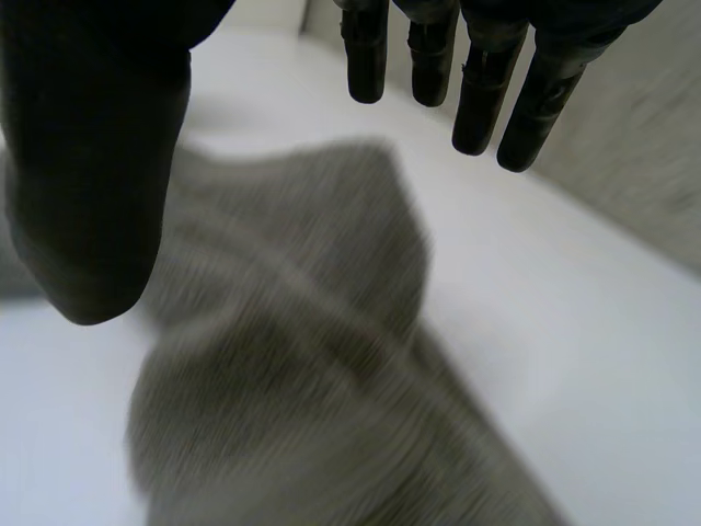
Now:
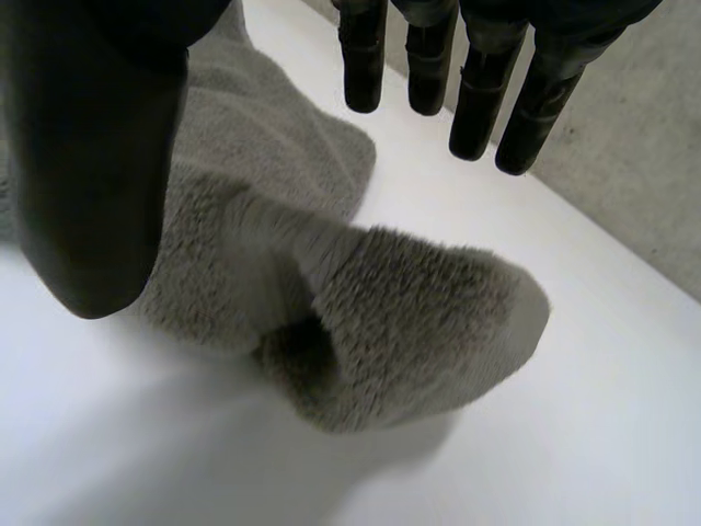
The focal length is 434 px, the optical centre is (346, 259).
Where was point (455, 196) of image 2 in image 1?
[559, 290]
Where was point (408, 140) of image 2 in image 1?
[501, 227]
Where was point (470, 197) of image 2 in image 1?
[576, 288]
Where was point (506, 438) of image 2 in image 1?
out of view
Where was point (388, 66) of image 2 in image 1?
hidden
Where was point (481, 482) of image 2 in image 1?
out of view
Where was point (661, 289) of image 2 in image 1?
out of view
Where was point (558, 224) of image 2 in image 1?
[680, 306]
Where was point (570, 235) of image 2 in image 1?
[696, 318]
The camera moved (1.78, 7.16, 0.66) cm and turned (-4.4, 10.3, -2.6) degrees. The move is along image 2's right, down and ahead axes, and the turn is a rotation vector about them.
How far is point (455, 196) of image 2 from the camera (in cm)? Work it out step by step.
Same point in image 1: (559, 290)
Lens distortion: small
Corrected for the turn = (559, 290) rotated by (4.4, -10.3, 2.6) degrees = (468, 263)
Parallax in y = 263 − 196 = 67 px
Pixels from centre = 263 − 259 = 4 px
Depth = (focal length × move down − pixels from centre × move ahead) ÷ parallax = (434 × 7.16 − 4 × 0.66) ÷ 67 = (3107.44 − 2.64) ÷ 67 = 3104.8 ÷ 67 = 46.3 cm
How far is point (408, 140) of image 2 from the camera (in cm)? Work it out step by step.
Same point in image 1: (501, 227)
Lens distortion: small
Corrected for the turn = (501, 227) rotated by (4.4, -10.3, 2.6) degrees = (420, 201)
Parallax in y = 201 − 140 = 61 px
Pixels from centre = 201 − 259 = -58 px
Depth = (focal length × move down − pixels from centre × move ahead) ÷ parallax = (434 × 7.16 − (-58) × 0.66) ÷ 61 = (3107.44 − (-38.28)) ÷ 61 = 3145.72 ÷ 61 = 51.6 cm
